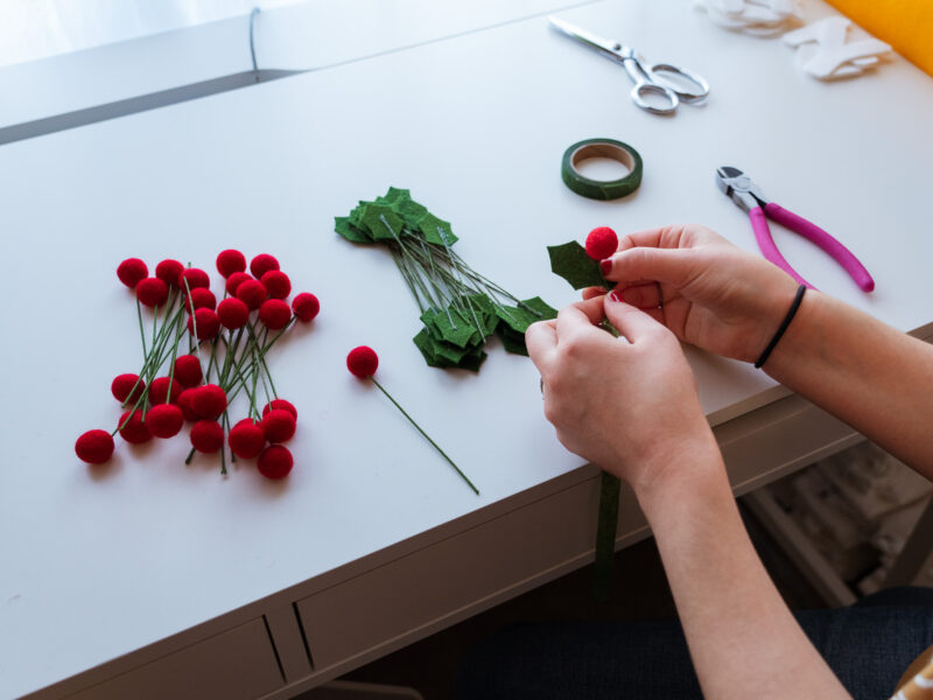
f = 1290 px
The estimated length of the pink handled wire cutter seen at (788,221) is 15.9 cm.
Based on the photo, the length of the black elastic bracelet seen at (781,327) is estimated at 7.1 cm.
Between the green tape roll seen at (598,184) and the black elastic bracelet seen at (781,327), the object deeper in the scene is the green tape roll.
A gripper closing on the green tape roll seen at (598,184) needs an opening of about 6.9 cm.
